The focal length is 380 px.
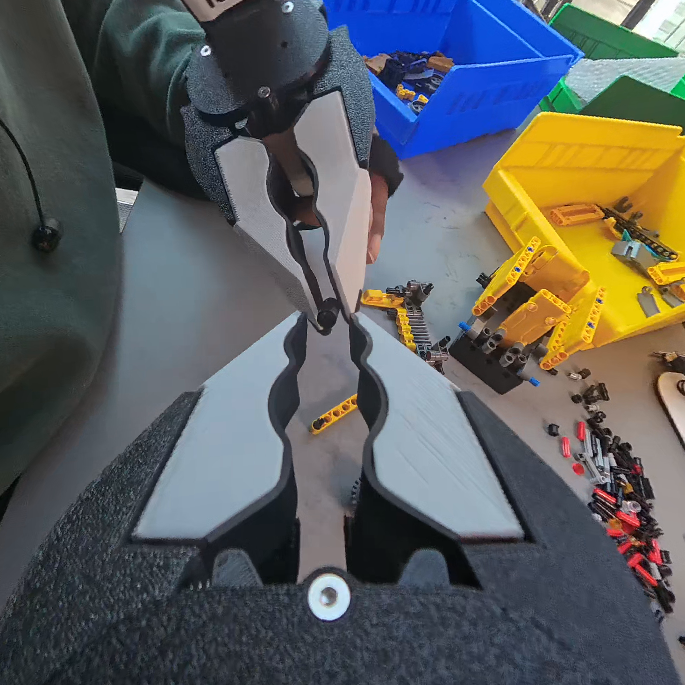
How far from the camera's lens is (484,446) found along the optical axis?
8.0 cm

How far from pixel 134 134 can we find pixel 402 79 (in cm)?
36.9

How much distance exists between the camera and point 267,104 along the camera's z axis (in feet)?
0.586

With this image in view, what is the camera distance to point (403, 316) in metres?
0.308

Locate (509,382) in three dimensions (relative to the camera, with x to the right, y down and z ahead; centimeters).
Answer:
(12.8, 3.2, 29.3)

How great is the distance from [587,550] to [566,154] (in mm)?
462

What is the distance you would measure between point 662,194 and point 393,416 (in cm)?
61.5

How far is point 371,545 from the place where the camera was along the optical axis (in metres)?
0.216

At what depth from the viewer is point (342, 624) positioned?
4.9cm

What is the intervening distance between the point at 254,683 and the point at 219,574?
16 mm

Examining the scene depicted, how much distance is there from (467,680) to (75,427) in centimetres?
22.6

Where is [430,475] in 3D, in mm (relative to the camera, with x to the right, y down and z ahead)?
(17, 26, 73)

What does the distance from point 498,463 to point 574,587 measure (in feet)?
0.077

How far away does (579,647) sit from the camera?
5.0cm

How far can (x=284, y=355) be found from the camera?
10.8cm

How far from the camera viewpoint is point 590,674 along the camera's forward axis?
1.74 inches

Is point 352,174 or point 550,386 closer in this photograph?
point 352,174

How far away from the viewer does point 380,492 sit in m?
0.070

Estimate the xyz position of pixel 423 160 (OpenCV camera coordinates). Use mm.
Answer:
(94, -212, 451)
